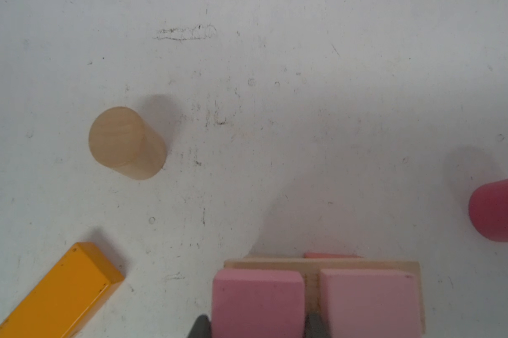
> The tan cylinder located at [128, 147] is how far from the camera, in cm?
13.4 centimetres.
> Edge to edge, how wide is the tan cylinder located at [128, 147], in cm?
2.7 centimetres.
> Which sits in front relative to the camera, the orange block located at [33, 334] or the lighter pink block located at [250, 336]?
The lighter pink block.
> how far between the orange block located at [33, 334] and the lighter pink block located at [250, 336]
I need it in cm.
12.2 centimetres.
